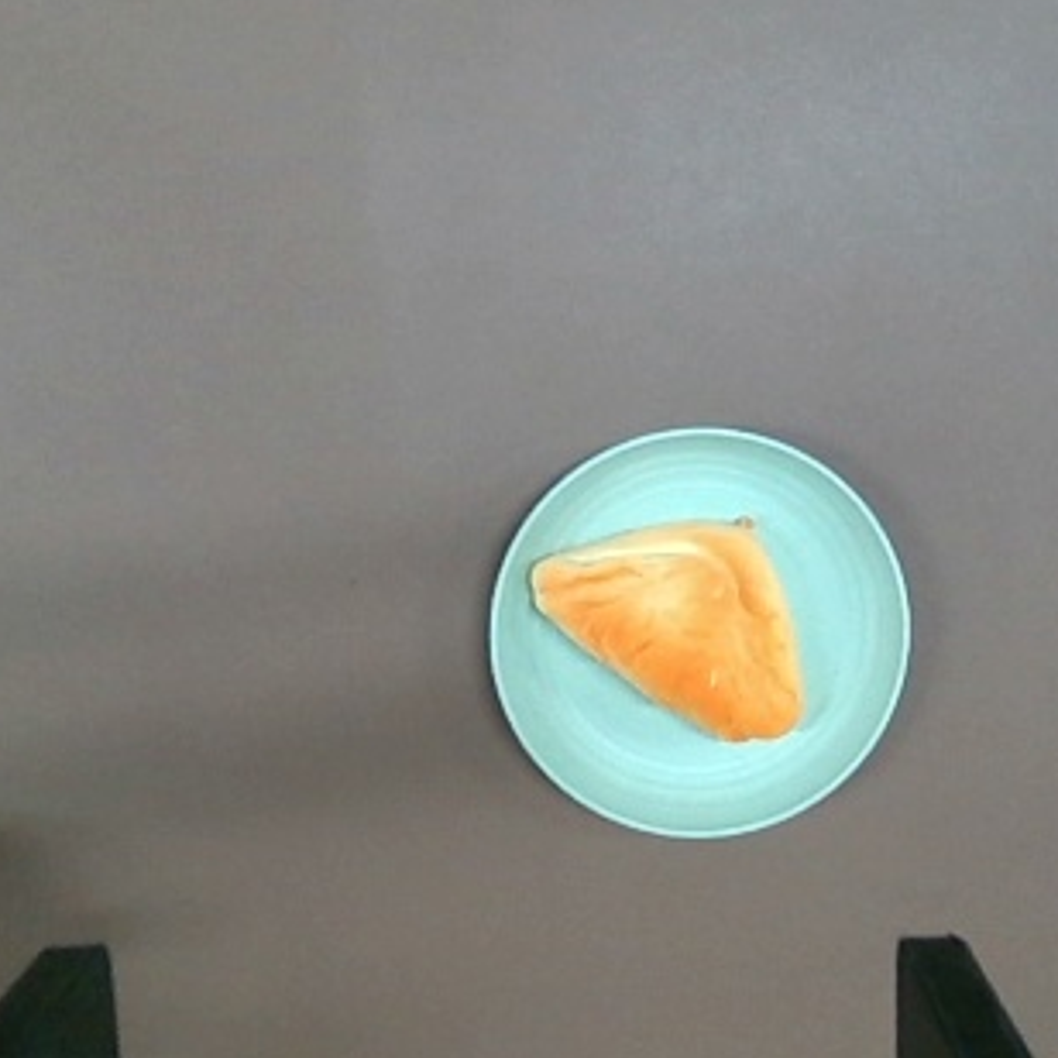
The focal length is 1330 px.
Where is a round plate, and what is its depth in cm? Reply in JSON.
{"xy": [606, 747], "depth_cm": 64.7}
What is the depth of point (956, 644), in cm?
65.4
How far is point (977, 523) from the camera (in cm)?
64.7
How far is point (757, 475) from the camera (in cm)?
63.4
